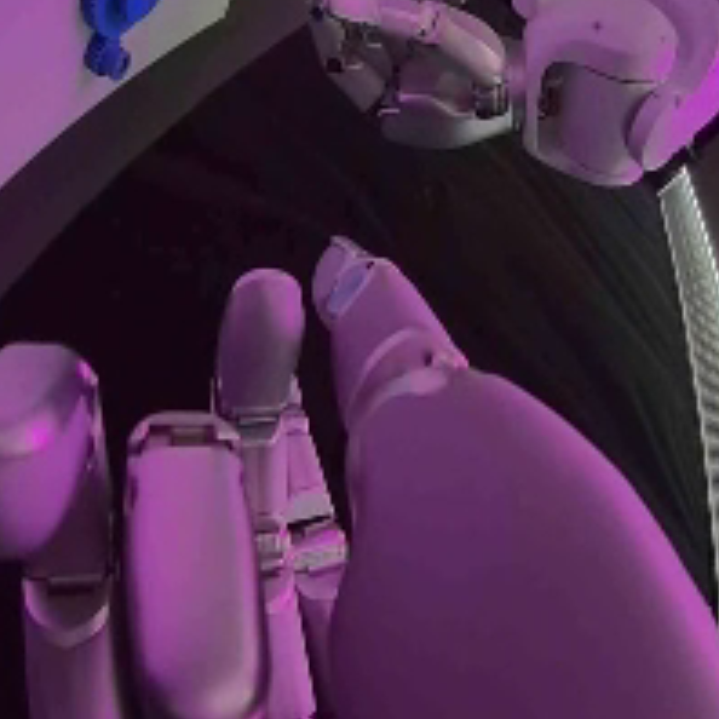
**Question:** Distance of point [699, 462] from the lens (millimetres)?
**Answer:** 1461 mm

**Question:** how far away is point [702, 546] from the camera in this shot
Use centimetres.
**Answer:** 126.0 cm

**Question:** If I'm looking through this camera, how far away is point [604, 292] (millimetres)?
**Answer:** 1509 mm

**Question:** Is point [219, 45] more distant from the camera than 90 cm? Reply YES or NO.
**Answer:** NO

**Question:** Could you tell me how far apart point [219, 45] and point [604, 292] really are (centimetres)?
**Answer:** 143.2 cm

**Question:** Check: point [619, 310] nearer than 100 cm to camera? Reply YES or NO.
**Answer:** NO

